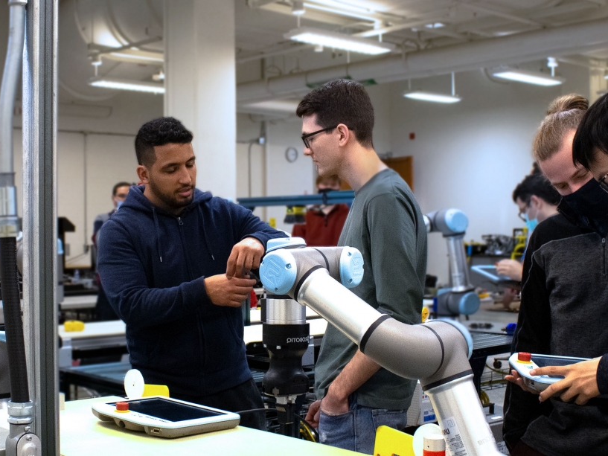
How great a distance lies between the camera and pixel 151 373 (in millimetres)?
1969

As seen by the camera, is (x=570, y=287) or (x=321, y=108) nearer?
(x=570, y=287)

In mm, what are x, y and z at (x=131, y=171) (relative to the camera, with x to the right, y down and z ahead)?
(-1912, -627, 9217)

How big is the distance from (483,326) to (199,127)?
118 inches

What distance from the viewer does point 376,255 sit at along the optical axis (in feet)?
5.67

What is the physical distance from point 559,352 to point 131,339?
984 millimetres

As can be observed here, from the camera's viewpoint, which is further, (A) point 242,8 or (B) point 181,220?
(A) point 242,8

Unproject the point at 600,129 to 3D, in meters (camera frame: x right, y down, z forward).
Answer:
(0.43, -0.14, 1.27)

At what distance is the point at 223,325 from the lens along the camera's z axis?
1.98 m

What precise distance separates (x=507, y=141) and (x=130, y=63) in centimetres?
495

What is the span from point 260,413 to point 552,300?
0.62 metres

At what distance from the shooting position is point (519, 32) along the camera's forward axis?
7457 millimetres

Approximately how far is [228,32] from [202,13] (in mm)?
241

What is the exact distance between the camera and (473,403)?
2.95 feet

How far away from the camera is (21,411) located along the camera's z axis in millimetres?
937

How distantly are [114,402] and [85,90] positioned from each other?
6.71 metres

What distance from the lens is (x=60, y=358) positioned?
12.3 feet

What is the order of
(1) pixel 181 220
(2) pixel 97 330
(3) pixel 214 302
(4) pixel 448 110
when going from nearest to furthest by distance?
(3) pixel 214 302 → (1) pixel 181 220 → (2) pixel 97 330 → (4) pixel 448 110

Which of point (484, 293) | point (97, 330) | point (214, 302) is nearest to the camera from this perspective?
point (214, 302)

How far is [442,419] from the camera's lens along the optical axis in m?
0.91

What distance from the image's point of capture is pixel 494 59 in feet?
23.9

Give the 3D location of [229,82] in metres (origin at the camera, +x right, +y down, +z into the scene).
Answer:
(-0.53, -1.03, 5.98)

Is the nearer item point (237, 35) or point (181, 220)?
point (181, 220)
